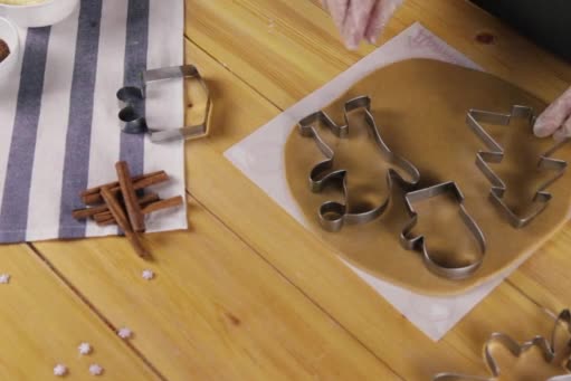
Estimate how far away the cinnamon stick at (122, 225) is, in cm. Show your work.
Edges: (102, 186), (144, 258)
True size parallel to the image plane ≈ 8.7 cm
Size in the image = sqrt((144 - 102)^2 + (258 - 186)^2) = 83 px
Focal length ≈ 710 px
Distance = focal length * true size / size in the image = 710 * 8.7 / 83 = 74.4 cm
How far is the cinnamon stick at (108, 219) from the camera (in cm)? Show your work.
Edges: (91, 220), (155, 193)
True size parallel to the image plane ≈ 7.3 cm
Size in the image = sqrt((155 - 91)^2 + (220 - 193)^2) = 69 px
Distance = focal length * true size / size in the image = 710 * 7.3 / 69 = 75.1 cm
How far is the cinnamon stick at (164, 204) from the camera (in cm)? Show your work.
Edges: (141, 210), (182, 199)
True size parallel to the image plane ≈ 4.5 cm
Size in the image = sqrt((182 - 141)^2 + (210 - 199)^2) = 42 px
Distance = focal length * true size / size in the image = 710 * 4.5 / 42 = 76.1 cm
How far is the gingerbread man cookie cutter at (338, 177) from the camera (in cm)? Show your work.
Edges: (322, 109), (363, 223)
True size parallel to the image plane ≈ 13.6 cm
Size in the image = sqrt((363 - 322)^2 + (223 - 109)^2) = 121 px
Distance = focal length * true size / size in the image = 710 * 13.6 / 121 = 79.8 cm
